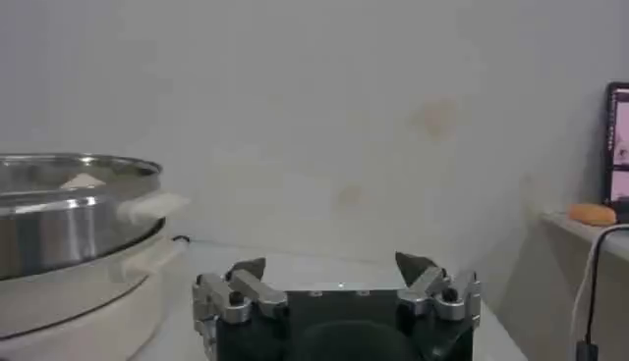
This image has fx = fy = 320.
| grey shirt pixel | No grey shirt in this image |
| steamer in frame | YES |
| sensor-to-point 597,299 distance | 0.549 m |
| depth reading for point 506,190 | 0.651 m |
